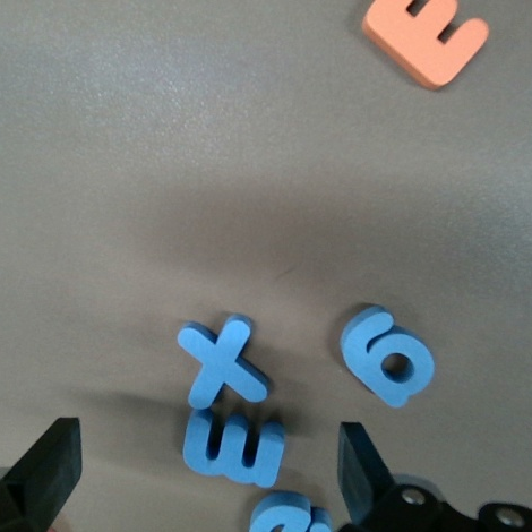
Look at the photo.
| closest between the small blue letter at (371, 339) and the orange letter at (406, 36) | the orange letter |
